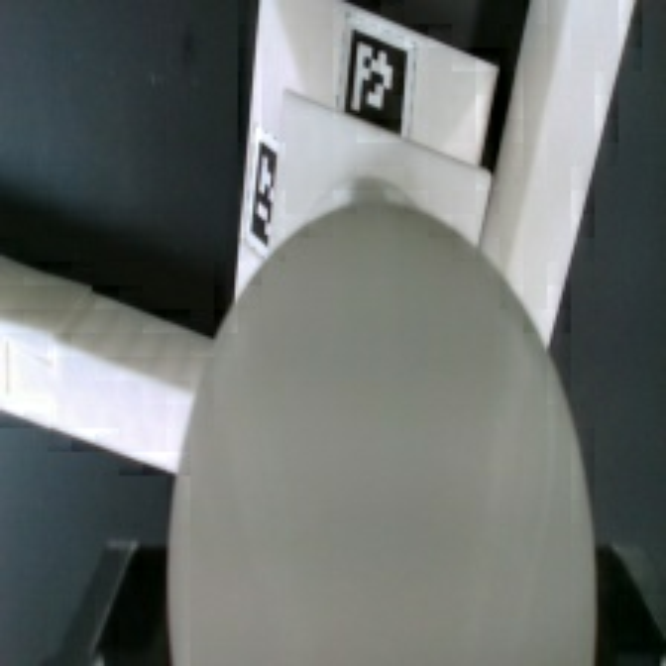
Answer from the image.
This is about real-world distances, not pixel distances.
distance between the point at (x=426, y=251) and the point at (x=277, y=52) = 11.1 centimeters
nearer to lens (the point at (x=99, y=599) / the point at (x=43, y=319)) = the point at (x=99, y=599)
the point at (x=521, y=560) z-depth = 7.3 centimeters
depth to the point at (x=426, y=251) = 7.6 centimeters
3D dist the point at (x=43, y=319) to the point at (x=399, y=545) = 15.8 centimeters
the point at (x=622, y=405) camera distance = 21.3 centimeters
